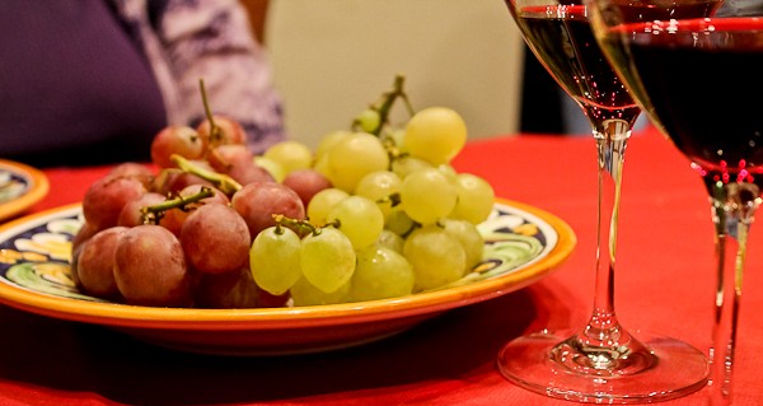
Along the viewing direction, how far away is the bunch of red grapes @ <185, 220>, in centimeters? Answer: 53.1 cm.
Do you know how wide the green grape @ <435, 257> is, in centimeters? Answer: 2.3 cm.
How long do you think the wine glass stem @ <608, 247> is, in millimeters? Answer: 85 mm.
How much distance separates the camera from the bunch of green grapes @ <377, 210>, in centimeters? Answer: 53.2 cm.
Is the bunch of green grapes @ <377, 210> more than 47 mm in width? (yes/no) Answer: Yes.
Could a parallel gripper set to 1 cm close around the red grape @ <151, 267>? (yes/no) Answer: No.
